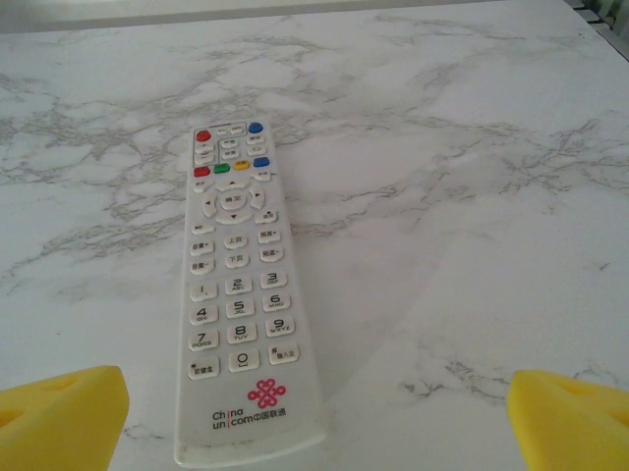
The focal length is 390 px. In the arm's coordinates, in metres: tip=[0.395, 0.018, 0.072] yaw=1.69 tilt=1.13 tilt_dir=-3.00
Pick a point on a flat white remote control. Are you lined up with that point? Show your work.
Flat white remote control: at (239, 294)
Where the gripper would land, going straight down: (323, 434)
Error right in the image: about -0.033 m
Error up in the image: about 0.050 m
Image right, in the arm's axes = (cos(yaw), sin(yaw)) = (cos(1.69), sin(1.69)) = (-0.119, 0.993)
Image up, in the arm's axes = (-sin(yaw), cos(yaw)) = (-0.993, -0.119)
Move = error right * image right + error up * image up = -0.033 * (-0.119, 0.993) + 0.050 * (-0.993, -0.119) = (-0.046, -0.039) m
Target = tip + move = (0.395, 0.018) + (-0.046, -0.039) = (0.349, -0.021) m
Length of the move = sqrt((-0.046)^2 + (-0.039)^2) = 0.060 m
Lined up (within 0.02 m)? 0.060 >= 0.02, so no
